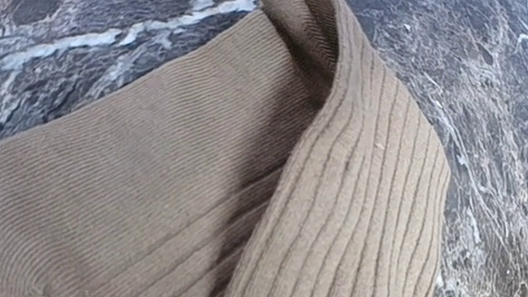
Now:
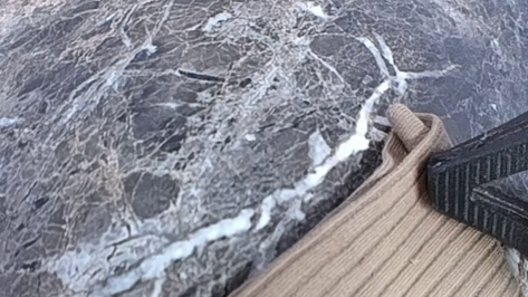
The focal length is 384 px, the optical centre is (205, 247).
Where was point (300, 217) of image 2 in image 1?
[166, 43]
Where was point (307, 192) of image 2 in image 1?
[178, 27]
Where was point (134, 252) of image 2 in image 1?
[1, 48]
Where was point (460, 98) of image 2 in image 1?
[369, 8]
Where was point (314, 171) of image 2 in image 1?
[191, 14]
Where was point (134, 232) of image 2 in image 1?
[7, 33]
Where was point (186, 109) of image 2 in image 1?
out of view
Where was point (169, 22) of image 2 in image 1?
out of view
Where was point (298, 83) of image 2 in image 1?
out of view
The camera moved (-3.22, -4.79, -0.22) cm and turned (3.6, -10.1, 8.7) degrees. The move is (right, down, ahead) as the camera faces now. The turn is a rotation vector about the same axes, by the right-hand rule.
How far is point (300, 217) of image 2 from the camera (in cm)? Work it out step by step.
Same point in image 1: (166, 43)
Lens distortion: too large to triangulate
Depth ~ 11.9 cm
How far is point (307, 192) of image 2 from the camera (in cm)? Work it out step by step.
Same point in image 1: (178, 27)
Lens distortion: too large to triangulate
Depth ~ 12.2 cm
